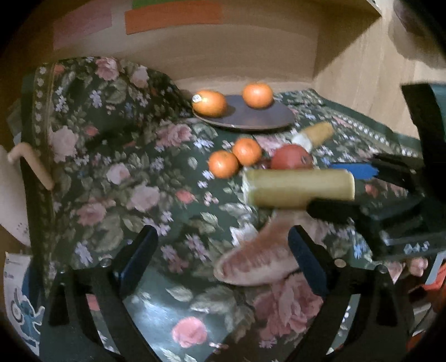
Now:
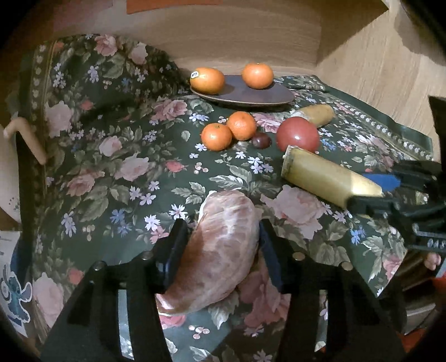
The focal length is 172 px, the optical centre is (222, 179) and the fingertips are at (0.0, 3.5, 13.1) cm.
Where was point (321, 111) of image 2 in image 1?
[321, 130]
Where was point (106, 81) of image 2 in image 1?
[109, 106]
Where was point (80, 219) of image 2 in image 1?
[95, 249]
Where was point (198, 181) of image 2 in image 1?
[209, 211]
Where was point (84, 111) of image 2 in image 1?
[89, 136]
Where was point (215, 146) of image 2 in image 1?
[222, 174]
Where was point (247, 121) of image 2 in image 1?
[252, 148]
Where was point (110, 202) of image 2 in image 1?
[125, 232]
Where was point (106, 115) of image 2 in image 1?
[110, 140]
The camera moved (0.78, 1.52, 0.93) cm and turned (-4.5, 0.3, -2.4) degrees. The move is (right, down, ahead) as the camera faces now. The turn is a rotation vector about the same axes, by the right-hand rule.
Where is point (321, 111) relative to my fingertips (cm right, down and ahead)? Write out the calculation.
In image 1: (321, 130)
Lens distortion: too large to triangulate
Depth ~ 21.6 cm
Right of the camera ~ 15.1 cm
Down from the camera ~ -10.4 cm
From the fingertips = (right, down, depth) - fingertips = (15.1, -10.4, 21.6) - (0.0, 3.5, 13.1) = (15.1, -13.9, 8.5) cm
Between the fingers? no
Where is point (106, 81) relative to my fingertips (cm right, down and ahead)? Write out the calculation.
In image 1: (109, 106)
Lens distortion: too large to triangulate
Depth ~ 18.8 cm
Right of the camera ~ -18.3 cm
Down from the camera ~ -15.4 cm
From the fingertips = (right, down, depth) - fingertips = (-18.3, -15.4, 18.8) - (0.0, 3.5, 13.1) = (-18.3, -18.9, 5.7) cm
Between the fingers? no
